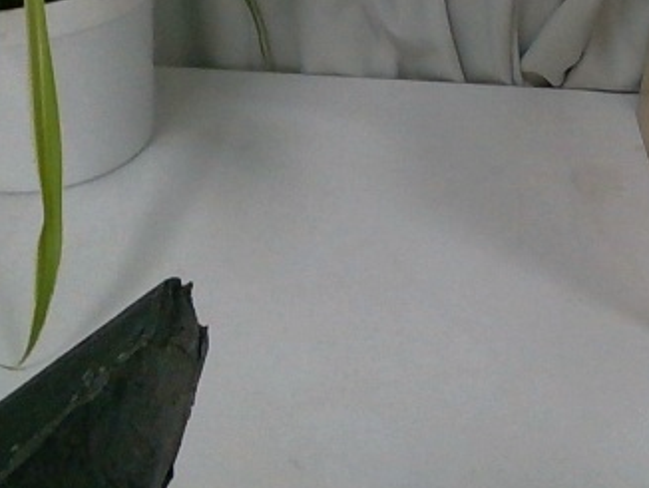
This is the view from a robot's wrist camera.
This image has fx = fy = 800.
**Find the distance between the point at (88,36) and the camera. Measure in cm. Number only.**
48

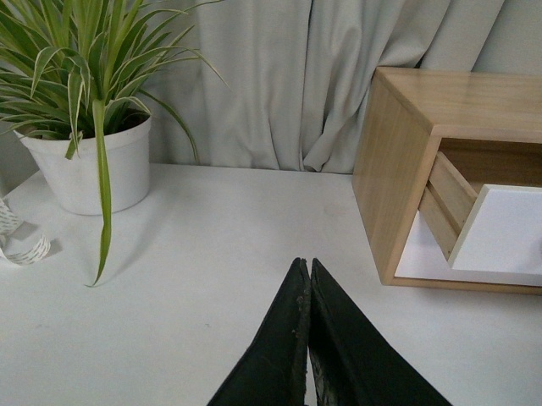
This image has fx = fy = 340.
**Find the distance between the potted plant at (84,161) and the camera. Measure in cm. Number only.**
46

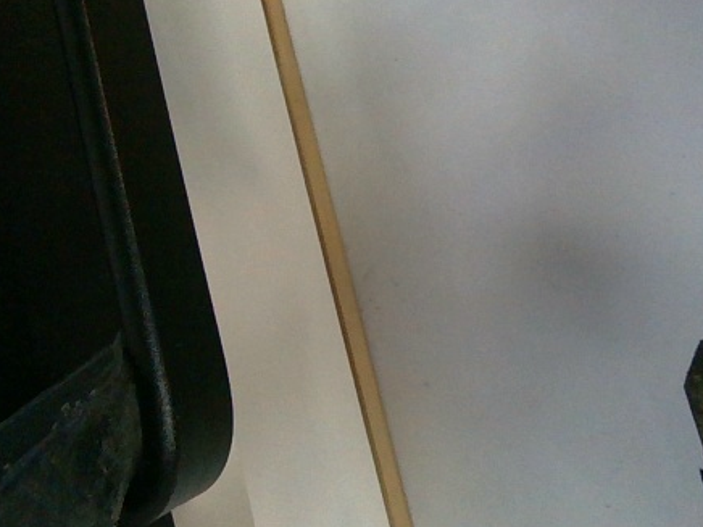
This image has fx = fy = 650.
**Find the distance between the point at (102,219) and the camera. Measure in cm. Number only.**
9

